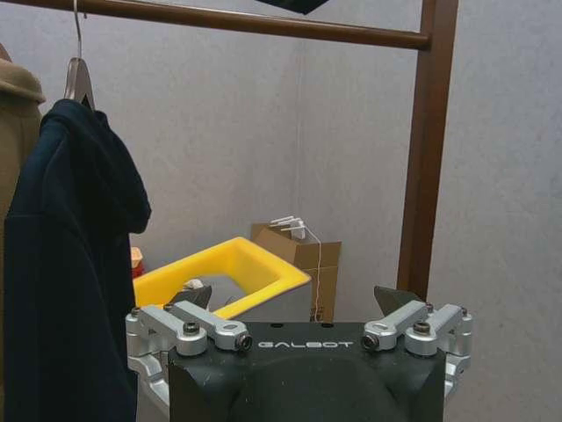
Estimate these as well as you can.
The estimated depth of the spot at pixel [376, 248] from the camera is 1.78 metres.
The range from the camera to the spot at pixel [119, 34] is 1.83 metres.
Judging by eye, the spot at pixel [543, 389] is 1.11 metres from the camera.
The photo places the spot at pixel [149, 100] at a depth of 1.95 metres.
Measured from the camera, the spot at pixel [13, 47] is 1.62 metres away.
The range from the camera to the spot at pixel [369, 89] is 1.80 metres.
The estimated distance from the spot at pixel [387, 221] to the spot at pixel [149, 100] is 1.47 metres.
